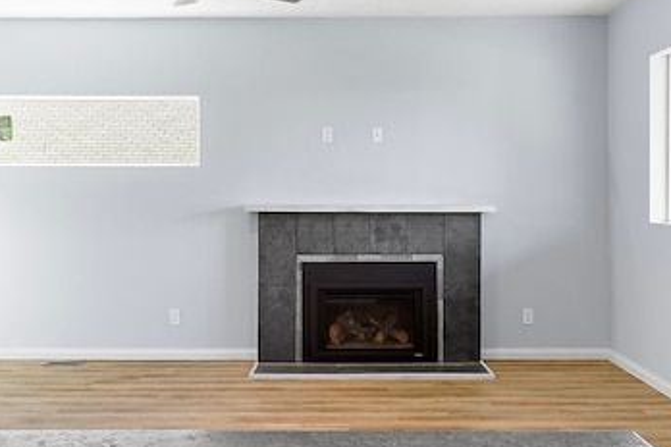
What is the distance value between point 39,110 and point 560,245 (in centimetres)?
407

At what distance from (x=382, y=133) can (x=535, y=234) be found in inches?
54.1

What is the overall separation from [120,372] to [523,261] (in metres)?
3.04

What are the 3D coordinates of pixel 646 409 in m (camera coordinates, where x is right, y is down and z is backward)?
(1.80, 1.07, -4.34)

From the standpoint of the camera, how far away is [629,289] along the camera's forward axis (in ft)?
17.4

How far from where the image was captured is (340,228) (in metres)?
5.50

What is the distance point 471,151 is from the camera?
5.61 meters

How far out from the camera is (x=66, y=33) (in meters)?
5.53

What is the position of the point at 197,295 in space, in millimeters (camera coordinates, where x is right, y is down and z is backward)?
(-1035, 541, -5611)

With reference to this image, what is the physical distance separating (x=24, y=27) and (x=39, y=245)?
5.34ft

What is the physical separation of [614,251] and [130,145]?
147 inches

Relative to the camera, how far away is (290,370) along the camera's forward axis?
5255 millimetres

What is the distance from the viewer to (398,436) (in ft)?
3.77

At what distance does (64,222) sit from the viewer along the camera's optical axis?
5.60 m

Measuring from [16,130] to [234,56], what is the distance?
5.75 ft

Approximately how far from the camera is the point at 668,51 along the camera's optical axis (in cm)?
465

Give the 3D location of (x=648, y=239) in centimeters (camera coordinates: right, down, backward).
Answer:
(207, 11, -495)

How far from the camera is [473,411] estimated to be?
431cm
